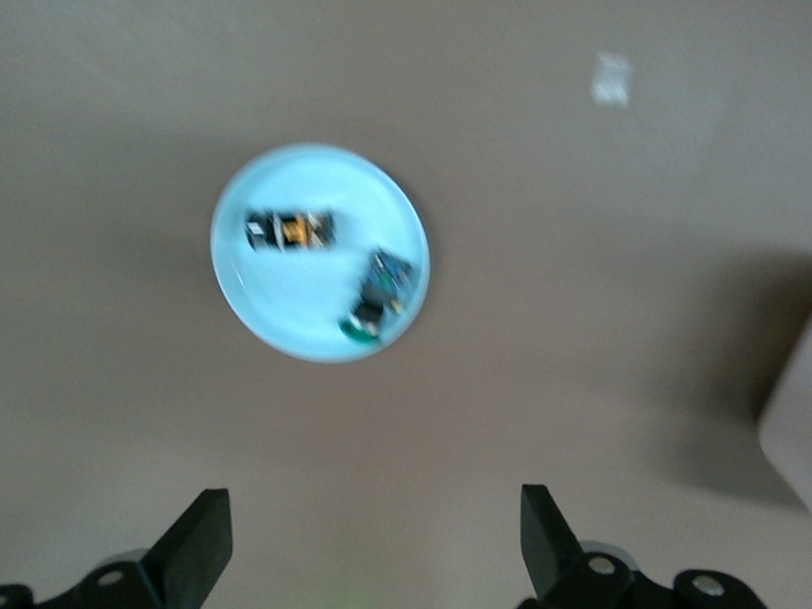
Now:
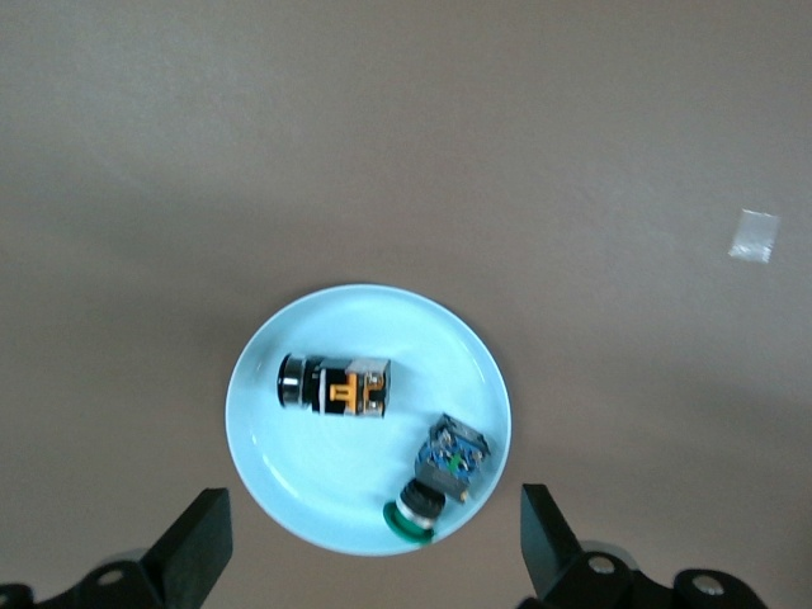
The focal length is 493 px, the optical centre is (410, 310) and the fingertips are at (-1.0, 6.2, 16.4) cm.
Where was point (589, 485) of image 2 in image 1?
[498, 298]
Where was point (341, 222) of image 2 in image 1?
[280, 98]
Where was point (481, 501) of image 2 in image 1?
[413, 314]
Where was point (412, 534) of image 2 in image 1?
[364, 340]
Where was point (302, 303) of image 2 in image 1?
[258, 169]
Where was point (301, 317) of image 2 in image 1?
[259, 180]
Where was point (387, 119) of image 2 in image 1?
[305, 7]
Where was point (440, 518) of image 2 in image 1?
[385, 328]
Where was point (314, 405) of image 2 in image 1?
[276, 247]
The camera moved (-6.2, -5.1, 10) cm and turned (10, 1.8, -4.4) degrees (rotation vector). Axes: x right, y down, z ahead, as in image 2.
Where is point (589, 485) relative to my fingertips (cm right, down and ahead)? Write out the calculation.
In image 1: (498, 298)
Lens distortion: small
Corrected for the turn = (498, 298) rotated by (-10, -1.8, 4.4) degrees = (480, 391)
Shift in x = 480 - 589 = -109 px
Pixels from centre = 480 - 410 = 70 px
Depth = (focal length · move right - pixels from centre · move ahead) / shift = (493 · (-6.2) - 70 · 10) / (-109) = (-3056.6 - 700) / (-109) = -3756.6 / (-109) = 34.5 cm
Right of the camera ≈ 12.6 cm
Down from the camera ≈ 12.4 cm
Offset = (right, down, depth) - fingertips = (12.6, 12.4, 34.5) - (-1.0, 6.2, 16.4) = (13.6, 6.2, 18.1) cm
Between the fingers? no
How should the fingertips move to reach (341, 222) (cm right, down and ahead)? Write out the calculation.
In image 1: (280, 98)
Lens distortion: small
Corrected for the turn = (280, 98) rotated by (-10, -1.8, 4.4) degrees = (284, 183)
Shift in x = 284 - 341 = -57 px
Pixels from centre = 284 - 410 = -126 px
Depth = (focal length · move right - pixels from centre · move ahead) / shift = (493 · (-6.2) - (-126) · 10) / (-57) = (-3056.6 - (-1260)) / (-57) = -1796.6 / (-57) = 31.5 cm
Right of the camera = (x - centre x) · depth / focal length = (341 - 410) · 31.5 / 493 = -4.4 cm
Down from the camera = (y - centre y) · depth / focal length = (222 - 310) · 31.5 / 493 = -5.6 cm
Offset = (right, down, depth) - fingertips = (-4.4, -5.6, 31.5) - (-1.0, 6.2, 16.4) = (-3.4, -11.8, 15.1) cm
Between the fingers? no
